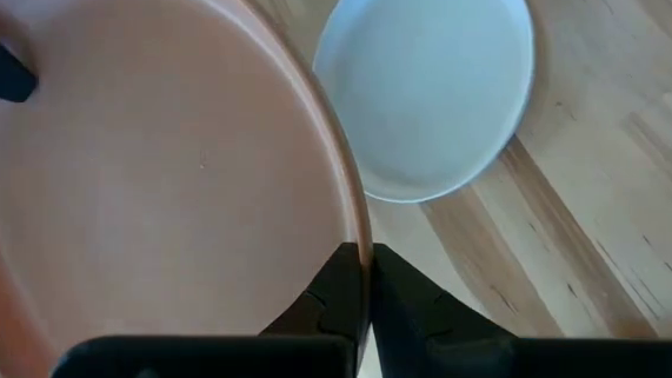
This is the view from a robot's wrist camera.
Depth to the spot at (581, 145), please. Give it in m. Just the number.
0.230
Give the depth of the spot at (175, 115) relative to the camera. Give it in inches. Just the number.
4.9
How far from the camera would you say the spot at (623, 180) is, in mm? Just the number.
217
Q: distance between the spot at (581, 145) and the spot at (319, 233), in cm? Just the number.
19.7
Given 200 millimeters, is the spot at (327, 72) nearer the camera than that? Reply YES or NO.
NO
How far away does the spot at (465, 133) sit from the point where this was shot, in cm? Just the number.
27.7
